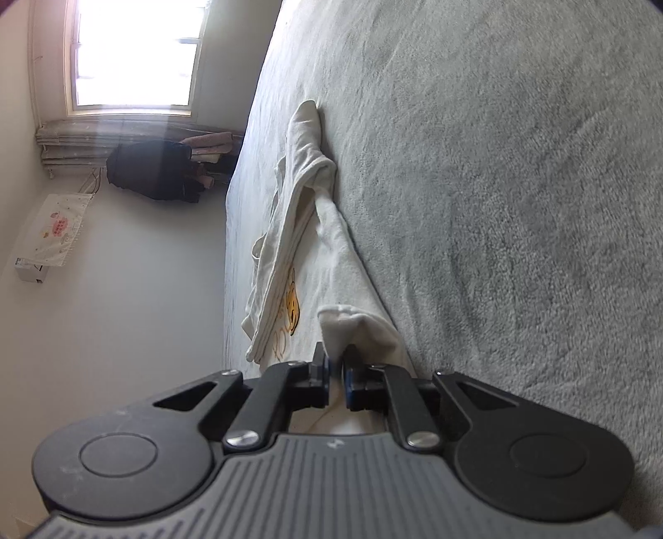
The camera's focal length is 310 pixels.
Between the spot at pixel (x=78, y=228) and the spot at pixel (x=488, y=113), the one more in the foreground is the spot at pixel (x=488, y=113).
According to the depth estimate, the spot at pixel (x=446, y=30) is 10.0 cm from the camera.
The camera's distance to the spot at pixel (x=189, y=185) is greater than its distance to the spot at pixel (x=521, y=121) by 223.7 cm.
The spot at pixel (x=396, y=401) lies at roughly 7.5 cm from the camera.
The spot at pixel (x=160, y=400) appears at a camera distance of 6.8 cm.
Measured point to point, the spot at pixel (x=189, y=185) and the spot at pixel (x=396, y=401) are 266.5 cm apart.
